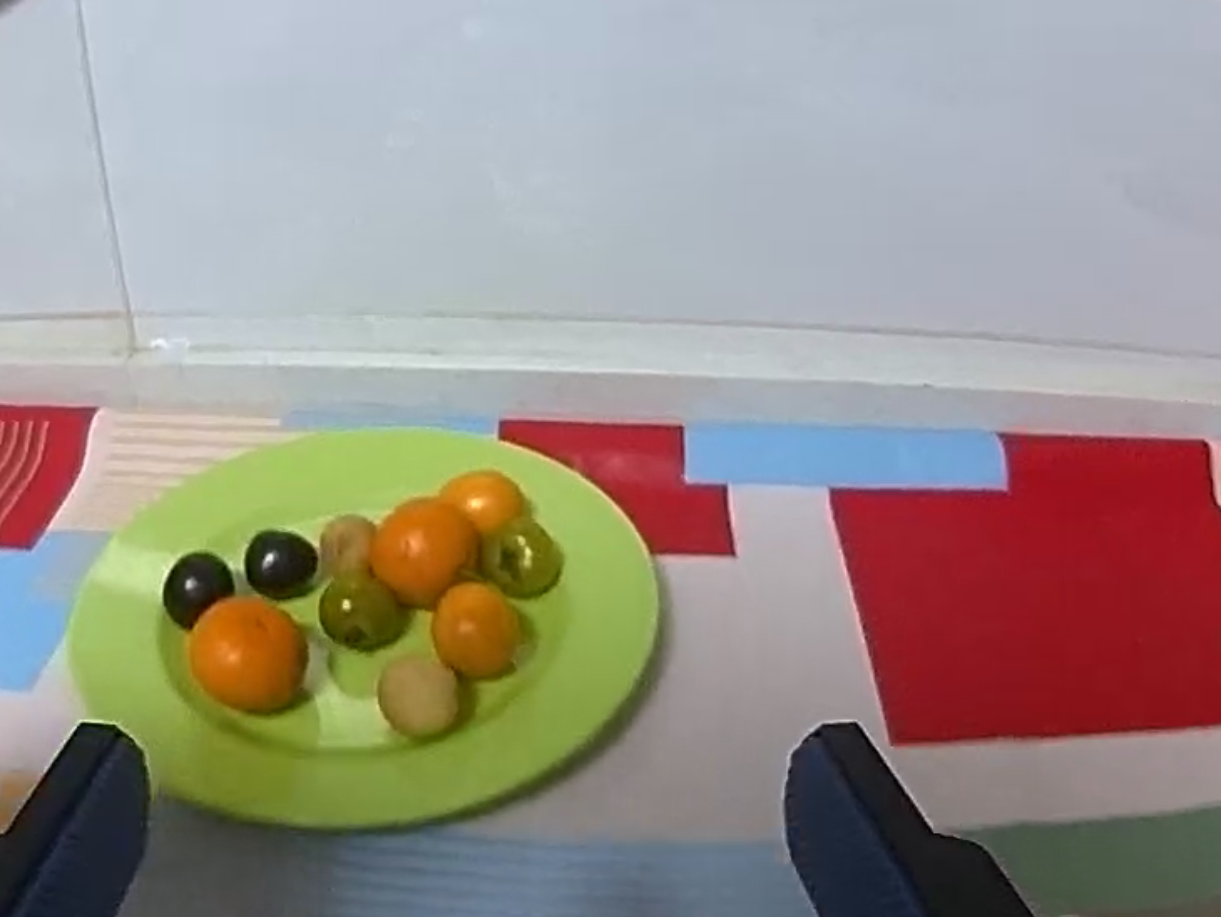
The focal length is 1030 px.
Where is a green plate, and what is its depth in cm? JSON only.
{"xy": [326, 762], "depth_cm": 31.9}
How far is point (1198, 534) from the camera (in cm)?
39.7
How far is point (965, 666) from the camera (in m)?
0.349
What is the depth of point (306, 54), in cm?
41.5
